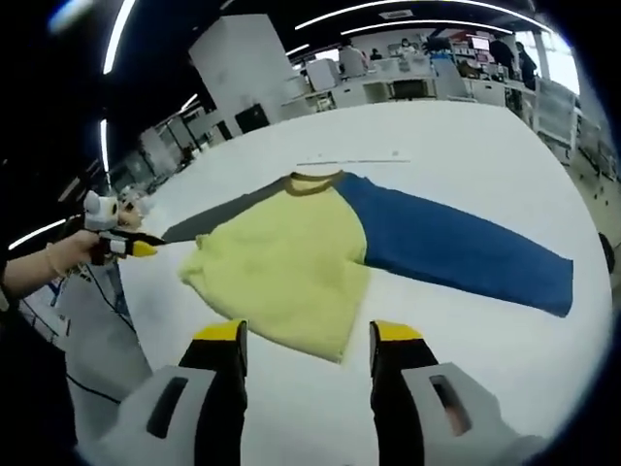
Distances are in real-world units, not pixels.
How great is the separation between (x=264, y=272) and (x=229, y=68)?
3362mm

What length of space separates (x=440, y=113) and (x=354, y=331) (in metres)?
0.726

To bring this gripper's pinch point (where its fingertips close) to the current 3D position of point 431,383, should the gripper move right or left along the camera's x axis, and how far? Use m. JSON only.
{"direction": "right", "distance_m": 0.031}

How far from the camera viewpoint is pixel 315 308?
0.713 feet

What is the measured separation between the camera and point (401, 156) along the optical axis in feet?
1.245

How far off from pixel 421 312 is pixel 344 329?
79mm

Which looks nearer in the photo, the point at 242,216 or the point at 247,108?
the point at 242,216

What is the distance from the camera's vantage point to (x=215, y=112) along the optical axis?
2.947 m

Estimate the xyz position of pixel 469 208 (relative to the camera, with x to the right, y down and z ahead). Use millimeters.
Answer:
(232, -36, 226)

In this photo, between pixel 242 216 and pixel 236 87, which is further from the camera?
pixel 236 87

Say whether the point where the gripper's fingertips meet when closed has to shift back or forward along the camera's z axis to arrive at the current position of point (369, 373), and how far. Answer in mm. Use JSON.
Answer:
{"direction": "forward", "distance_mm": 21}

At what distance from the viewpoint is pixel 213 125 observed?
10.673ft

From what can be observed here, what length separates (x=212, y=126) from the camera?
3302mm

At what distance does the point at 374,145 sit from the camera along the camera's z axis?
1.503 feet

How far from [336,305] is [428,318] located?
99mm

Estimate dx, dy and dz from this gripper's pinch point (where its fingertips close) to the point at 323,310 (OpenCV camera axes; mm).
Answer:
(6, 28, 84)

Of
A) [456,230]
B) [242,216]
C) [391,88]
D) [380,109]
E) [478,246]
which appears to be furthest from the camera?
[391,88]

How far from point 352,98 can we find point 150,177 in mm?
5284

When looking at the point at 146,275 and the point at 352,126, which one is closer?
the point at 146,275

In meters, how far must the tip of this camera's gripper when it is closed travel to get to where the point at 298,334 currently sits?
0.093

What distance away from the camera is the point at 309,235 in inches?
12.08

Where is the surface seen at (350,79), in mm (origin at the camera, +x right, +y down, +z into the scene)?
(586, -2075, 2152)

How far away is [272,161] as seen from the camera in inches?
24.50

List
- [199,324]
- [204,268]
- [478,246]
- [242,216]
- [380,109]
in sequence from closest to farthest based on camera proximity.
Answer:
[478,246]
[199,324]
[204,268]
[242,216]
[380,109]

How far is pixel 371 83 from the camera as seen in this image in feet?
6.154

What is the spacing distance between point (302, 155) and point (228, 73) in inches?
119.38

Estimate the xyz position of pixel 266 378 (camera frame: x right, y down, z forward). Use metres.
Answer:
(-0.043, 0.154, 0.176)
